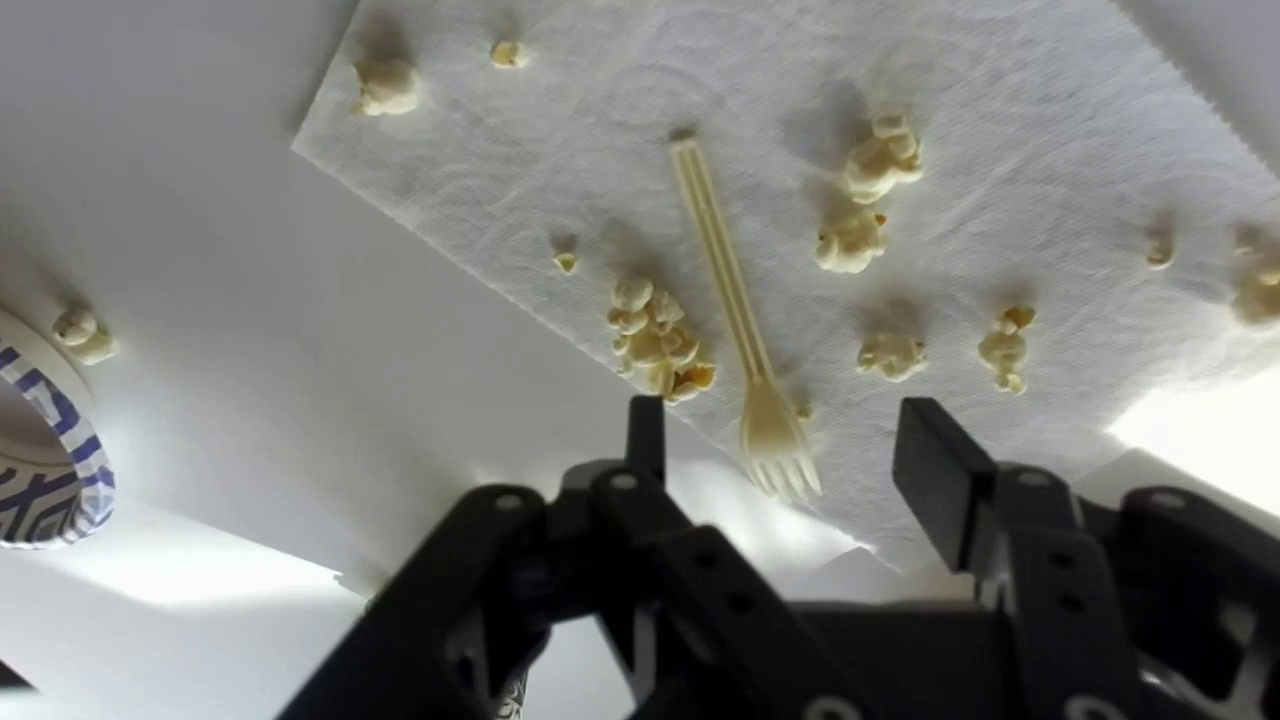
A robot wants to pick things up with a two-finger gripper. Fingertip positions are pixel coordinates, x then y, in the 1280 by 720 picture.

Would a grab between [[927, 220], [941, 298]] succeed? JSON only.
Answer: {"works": false, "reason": "misses"}

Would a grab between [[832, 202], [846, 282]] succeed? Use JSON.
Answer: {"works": true}

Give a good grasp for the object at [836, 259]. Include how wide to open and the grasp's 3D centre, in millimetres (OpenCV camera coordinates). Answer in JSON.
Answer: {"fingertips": [[751, 261], [955, 221]], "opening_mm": 60, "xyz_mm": [62, -37, 221]}

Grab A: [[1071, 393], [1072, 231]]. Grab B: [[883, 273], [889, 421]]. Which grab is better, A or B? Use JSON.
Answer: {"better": "B", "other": "misses"}

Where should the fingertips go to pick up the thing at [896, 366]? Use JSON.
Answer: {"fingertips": [[887, 388], [897, 309]]}

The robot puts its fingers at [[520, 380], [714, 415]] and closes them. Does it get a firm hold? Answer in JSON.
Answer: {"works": false, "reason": "misses"}

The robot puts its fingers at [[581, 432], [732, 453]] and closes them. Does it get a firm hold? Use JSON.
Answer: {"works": false, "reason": "misses"}

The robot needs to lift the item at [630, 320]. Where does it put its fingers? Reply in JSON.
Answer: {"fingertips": [[556, 330], [767, 348]]}

